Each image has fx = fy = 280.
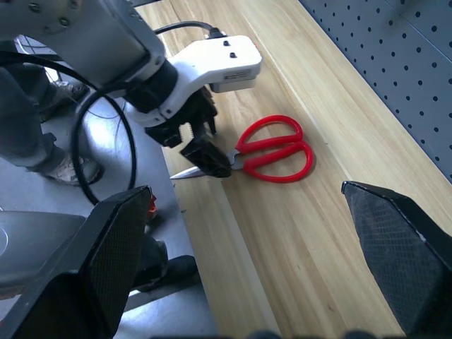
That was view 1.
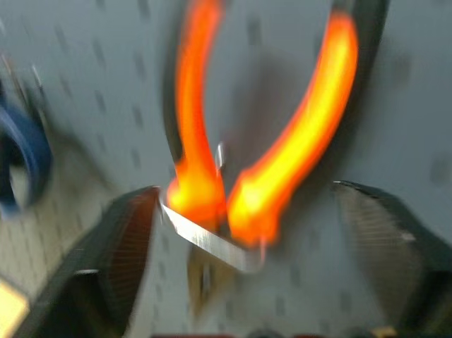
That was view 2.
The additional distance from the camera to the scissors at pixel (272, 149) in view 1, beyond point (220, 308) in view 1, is 2.9 in.
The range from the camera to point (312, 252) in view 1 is 10.8 in.
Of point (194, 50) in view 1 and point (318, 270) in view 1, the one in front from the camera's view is point (194, 50) in view 1.
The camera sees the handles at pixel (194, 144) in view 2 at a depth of 3.8 in.
